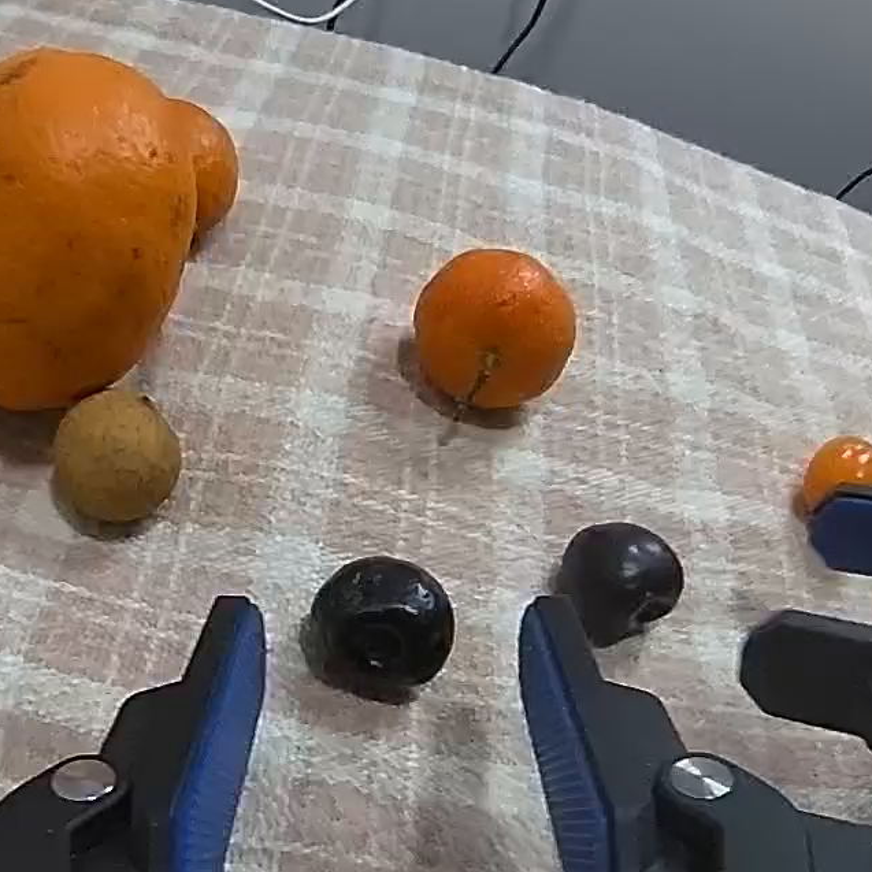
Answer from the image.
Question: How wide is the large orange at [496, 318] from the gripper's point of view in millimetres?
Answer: about 37 mm

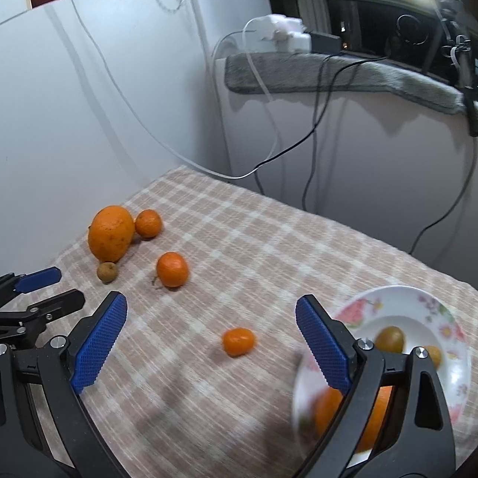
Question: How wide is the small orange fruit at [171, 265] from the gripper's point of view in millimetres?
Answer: about 33 mm

